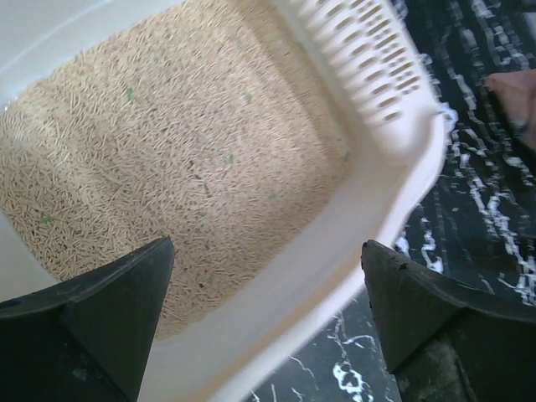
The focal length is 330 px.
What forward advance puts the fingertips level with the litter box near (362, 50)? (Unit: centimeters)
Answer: roughly 18.5cm
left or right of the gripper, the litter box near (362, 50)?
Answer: right
